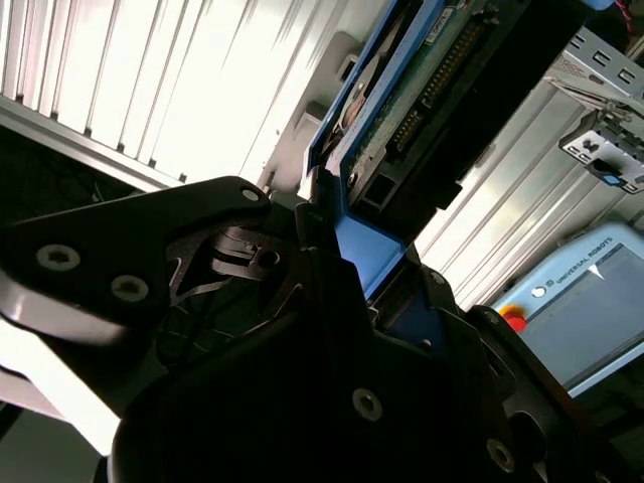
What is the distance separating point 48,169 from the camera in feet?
4.472

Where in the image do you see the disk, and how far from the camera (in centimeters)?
(422,91), 11.7 centimeters

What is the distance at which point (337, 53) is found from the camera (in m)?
0.408

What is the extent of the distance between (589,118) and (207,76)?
1.196 ft

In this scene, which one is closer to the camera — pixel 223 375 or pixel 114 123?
pixel 223 375

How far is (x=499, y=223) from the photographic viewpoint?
0.507m

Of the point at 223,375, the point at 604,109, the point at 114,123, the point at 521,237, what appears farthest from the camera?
the point at 521,237

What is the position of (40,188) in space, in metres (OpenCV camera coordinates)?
(-0.993, -0.180, 1.397)

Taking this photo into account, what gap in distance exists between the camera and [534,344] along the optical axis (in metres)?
0.563

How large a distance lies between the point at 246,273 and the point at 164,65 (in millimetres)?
400

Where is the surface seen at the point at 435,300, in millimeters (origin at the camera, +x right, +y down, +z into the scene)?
(33, 18, 114)

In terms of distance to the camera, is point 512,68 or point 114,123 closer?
point 512,68

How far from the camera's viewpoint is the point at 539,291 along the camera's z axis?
512 mm

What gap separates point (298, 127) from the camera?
42.2 centimetres

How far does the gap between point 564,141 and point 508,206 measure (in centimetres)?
17.4

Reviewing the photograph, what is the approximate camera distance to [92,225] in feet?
0.251

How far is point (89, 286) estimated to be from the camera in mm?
66

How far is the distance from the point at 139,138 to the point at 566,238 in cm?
54.1

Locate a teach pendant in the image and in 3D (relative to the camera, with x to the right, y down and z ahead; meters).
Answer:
(594, 291), at (0.357, 0.068, 0.515)
